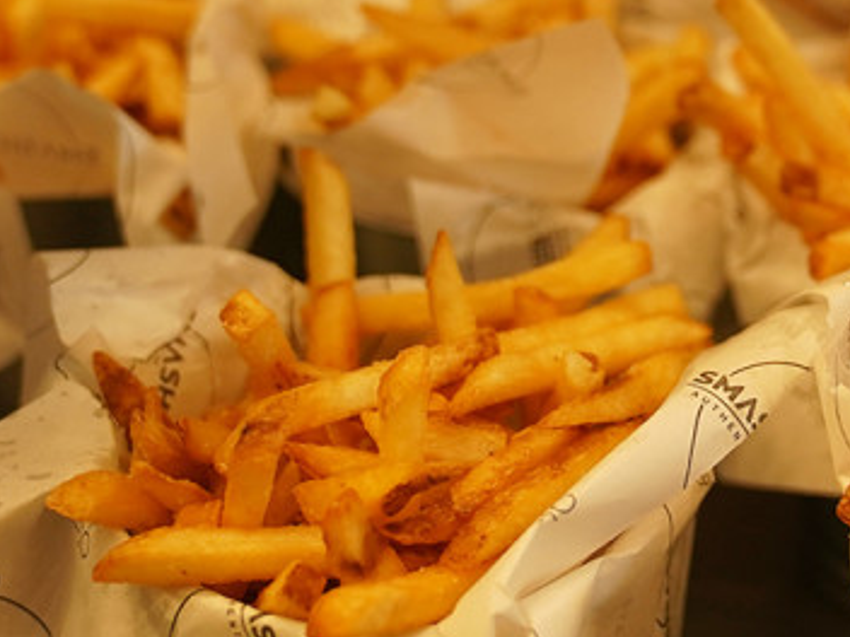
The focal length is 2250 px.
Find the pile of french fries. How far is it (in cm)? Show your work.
Pixel: (387, 430)
Opposite edges: (97, 565), (682, 305)
Size in pixels = √((682 - 97)² + (565 - 305)²) = 640 px
Actual size ≈ 11.2 cm
Distance from the camera = focal length × actual size / size in pixels = 2250 × 11.2 / 640 = 39.4 cm
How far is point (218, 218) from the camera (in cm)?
49.8
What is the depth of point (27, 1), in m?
0.531
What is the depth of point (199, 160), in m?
0.500
